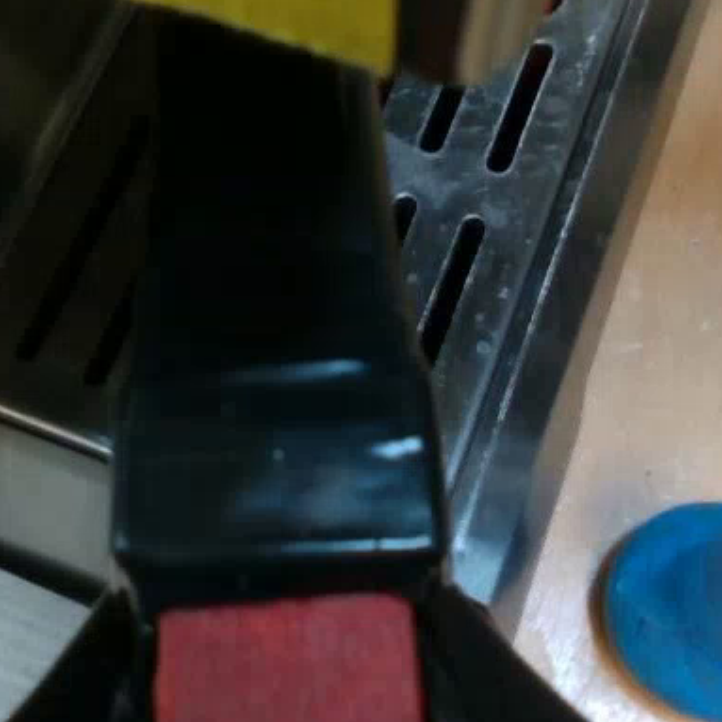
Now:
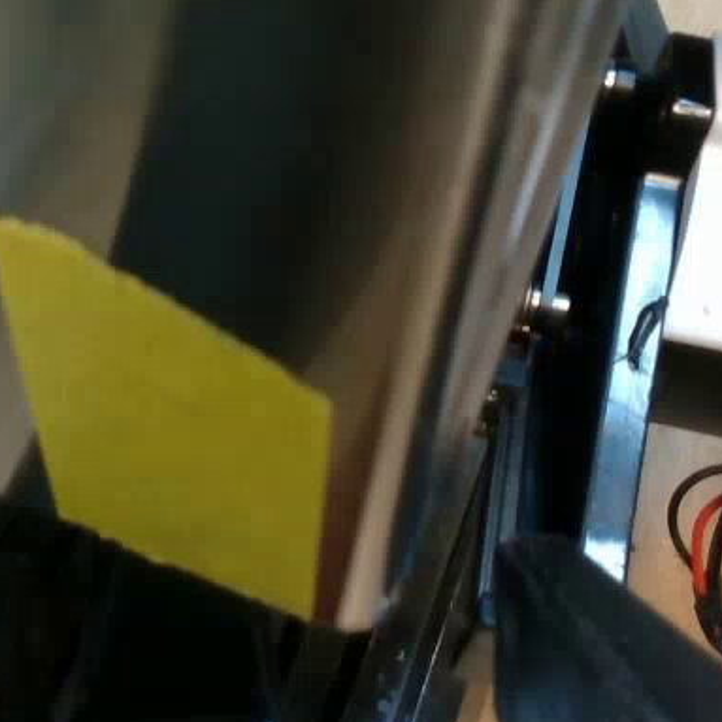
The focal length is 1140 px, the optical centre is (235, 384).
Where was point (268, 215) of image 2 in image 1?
out of view
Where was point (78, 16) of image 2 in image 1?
out of view
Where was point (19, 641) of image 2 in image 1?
on the gripper
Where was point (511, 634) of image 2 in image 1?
on the gripper
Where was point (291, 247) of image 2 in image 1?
out of view
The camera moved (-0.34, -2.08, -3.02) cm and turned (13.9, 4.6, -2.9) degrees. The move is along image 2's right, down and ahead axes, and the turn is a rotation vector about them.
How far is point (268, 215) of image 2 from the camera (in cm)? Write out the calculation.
Match in image 1: out of view, so can't triangulate
Depth by eye ≈ 6.6 cm
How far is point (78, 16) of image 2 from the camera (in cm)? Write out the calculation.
Match in image 1: out of view, so can't triangulate
Depth by eye ≈ 6.2 cm
